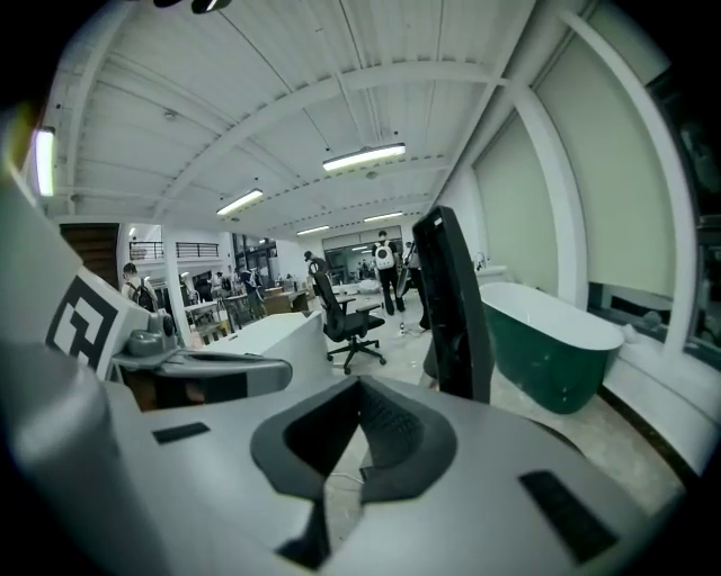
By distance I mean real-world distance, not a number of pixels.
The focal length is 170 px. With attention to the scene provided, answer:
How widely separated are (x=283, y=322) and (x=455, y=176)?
387.1 centimetres

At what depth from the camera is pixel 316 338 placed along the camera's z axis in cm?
168.2

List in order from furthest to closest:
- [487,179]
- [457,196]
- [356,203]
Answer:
1. [356,203]
2. [457,196]
3. [487,179]

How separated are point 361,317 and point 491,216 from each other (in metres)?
2.463

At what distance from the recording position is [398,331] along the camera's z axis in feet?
8.035

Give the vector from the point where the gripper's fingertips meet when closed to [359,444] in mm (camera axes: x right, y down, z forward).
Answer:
(-5, 845, 680)

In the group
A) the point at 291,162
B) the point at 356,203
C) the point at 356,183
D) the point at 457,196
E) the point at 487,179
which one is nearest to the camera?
the point at 487,179

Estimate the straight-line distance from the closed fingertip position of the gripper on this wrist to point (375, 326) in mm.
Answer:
1570

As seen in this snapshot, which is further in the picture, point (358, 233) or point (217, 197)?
point (358, 233)

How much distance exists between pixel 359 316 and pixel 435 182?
393.1 cm

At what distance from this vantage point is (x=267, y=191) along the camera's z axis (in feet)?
9.674

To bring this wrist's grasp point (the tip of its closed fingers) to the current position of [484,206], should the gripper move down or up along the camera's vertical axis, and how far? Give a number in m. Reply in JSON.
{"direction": "up", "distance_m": 1.412}

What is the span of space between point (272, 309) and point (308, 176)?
251.9 centimetres

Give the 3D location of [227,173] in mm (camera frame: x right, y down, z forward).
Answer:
(-2206, -1915, 2013)

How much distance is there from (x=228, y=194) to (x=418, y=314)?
4384mm

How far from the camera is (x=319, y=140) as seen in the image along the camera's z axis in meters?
1.891

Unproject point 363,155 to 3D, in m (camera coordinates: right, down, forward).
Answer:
(0.017, -1.841, 1.960)

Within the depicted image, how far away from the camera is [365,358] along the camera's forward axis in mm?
1806

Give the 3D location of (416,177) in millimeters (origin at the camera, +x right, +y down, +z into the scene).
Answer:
(1215, -2551, 3306)

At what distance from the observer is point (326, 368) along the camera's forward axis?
1.714m

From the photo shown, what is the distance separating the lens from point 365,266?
16.039 feet

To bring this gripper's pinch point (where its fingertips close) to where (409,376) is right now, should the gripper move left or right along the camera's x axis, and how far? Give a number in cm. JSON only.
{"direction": "right", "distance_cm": 42.6}

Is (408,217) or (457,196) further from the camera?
(408,217)

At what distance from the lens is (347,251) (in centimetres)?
488.3

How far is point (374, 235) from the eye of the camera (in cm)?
480.4

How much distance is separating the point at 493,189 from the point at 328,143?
8.140 feet

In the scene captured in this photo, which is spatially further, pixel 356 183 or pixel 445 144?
pixel 356 183
